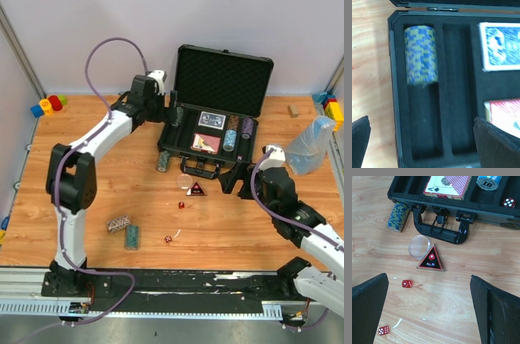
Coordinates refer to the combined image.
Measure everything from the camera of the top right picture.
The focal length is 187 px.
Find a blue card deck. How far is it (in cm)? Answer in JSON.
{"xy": [511, 46], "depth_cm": 25.5}
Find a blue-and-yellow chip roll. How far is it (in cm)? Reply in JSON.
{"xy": [420, 54], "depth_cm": 22.0}
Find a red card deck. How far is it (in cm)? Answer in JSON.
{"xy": [519, 119], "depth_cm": 25.0}
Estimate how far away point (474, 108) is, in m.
0.25
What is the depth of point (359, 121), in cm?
12.9
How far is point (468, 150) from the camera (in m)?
0.25
